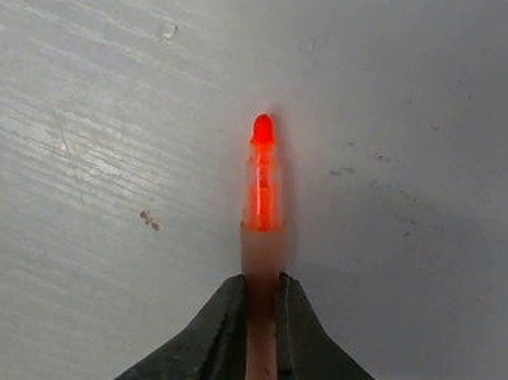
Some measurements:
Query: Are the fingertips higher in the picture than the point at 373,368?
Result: yes
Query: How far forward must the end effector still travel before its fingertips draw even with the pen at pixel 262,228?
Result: 1.1 cm
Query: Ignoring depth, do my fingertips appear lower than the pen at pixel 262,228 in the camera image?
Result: yes
